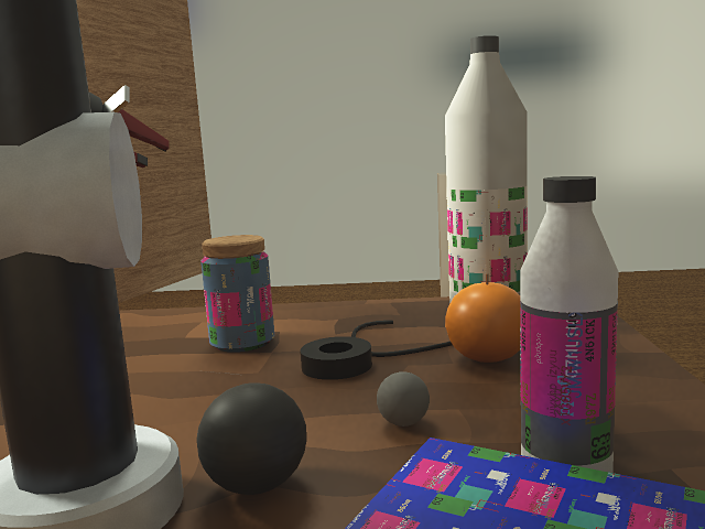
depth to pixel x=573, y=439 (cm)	36.6
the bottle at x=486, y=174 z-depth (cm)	64.3
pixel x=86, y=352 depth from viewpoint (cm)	33.9
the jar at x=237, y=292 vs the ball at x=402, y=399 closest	ball
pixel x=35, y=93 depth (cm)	31.0
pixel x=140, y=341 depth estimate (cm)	72.7
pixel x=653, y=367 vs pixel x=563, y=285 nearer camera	pixel x=563, y=285
